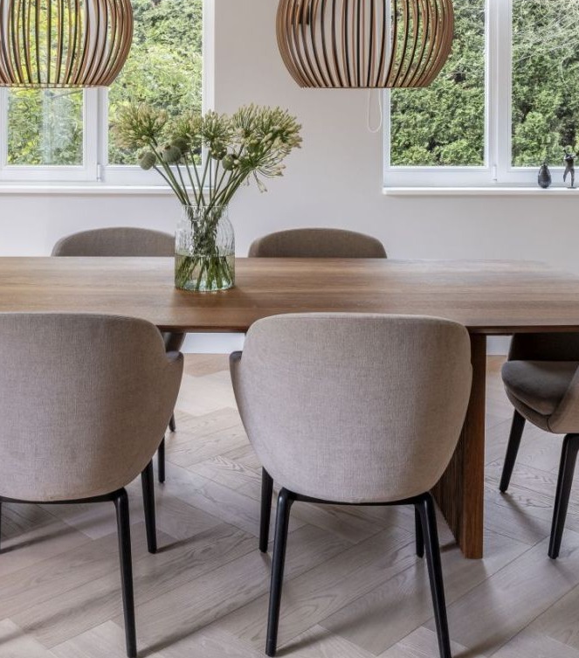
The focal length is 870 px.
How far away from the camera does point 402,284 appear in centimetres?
265

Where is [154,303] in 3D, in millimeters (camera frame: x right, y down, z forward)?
(-366, -69, 2323)

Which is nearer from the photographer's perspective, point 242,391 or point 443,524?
point 242,391

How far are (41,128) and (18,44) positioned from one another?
206 centimetres

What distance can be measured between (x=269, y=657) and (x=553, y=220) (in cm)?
317

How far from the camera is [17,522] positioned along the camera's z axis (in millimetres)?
2540

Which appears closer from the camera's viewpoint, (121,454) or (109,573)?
(121,454)

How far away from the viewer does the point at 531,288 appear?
2.58 metres

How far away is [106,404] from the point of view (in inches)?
70.4

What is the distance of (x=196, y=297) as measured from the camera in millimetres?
2439

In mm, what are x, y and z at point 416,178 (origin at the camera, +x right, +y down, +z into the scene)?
(665, -796, 4597)

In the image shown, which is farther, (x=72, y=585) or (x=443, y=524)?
(x=443, y=524)

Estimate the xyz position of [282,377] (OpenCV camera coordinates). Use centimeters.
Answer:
(-2, 10, 182)

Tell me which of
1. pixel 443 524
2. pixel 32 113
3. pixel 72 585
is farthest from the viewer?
pixel 32 113

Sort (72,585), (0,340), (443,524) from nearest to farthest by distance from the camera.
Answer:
(0,340) < (72,585) < (443,524)

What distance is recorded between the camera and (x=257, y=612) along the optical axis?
2.14 metres

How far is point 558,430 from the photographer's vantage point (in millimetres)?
2333

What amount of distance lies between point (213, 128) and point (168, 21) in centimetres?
231

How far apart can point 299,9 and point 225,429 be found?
163 centimetres

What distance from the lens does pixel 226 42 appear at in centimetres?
427

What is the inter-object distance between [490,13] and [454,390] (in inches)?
128

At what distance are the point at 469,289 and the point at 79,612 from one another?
1369mm

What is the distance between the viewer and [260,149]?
2.38m
